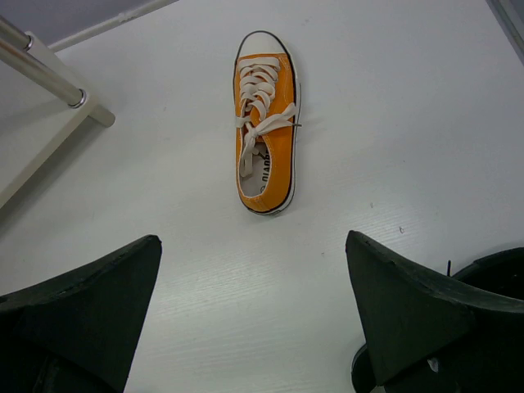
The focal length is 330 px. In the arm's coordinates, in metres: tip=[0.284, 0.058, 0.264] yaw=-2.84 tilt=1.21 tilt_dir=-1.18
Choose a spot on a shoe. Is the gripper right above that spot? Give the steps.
Shoe: pixel (266, 88)
Where the gripper would land: (312, 279)
Error right in the picture: about -0.032 m
Error up in the picture: about 0.214 m
Picture right, in the arm's axes = (cos(yaw), sin(yaw)) = (cos(-2.84), sin(-2.84)) = (-0.955, -0.297)
Picture up, in the arm's axes = (-sin(yaw), cos(yaw)) = (0.297, -0.955)
Move = error right * picture right + error up * picture up = -0.032 * (-0.955, -0.297) + 0.214 * (0.297, -0.955) = (0.094, -0.195) m
Target = tip + move = (0.284, 0.058) + (0.094, -0.195) = (0.378, -0.137) m
Length of the move = sqrt(0.094^2 + (-0.195)^2) = 0.216 m
Lined up (within 0.02 m)? 0.216 >= 0.02, so no
